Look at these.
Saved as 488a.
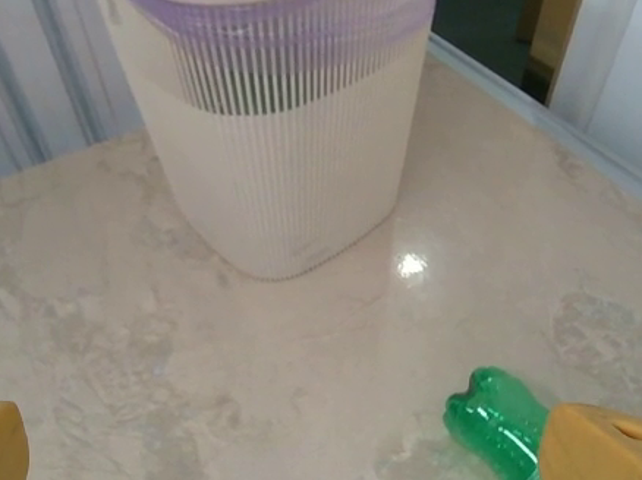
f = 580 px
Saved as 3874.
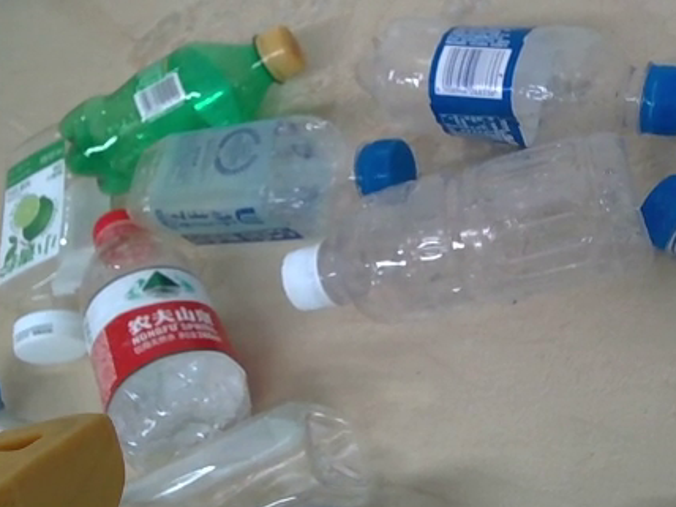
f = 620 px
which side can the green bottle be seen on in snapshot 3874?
left

